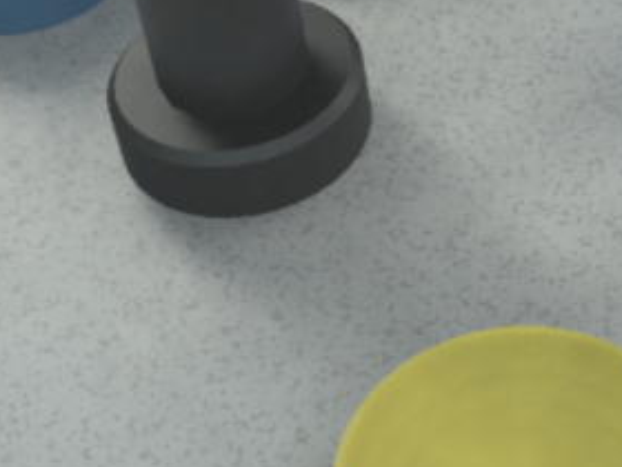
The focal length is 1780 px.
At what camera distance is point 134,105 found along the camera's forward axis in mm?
674

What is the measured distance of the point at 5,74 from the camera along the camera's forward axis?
2.470ft

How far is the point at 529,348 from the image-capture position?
0.586 m

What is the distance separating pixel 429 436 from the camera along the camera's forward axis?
0.582m

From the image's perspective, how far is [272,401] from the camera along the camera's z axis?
612 millimetres

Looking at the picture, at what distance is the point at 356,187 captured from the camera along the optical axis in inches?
26.65

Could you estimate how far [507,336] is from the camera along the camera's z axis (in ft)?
1.923

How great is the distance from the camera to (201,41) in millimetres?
635

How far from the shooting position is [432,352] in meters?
0.585
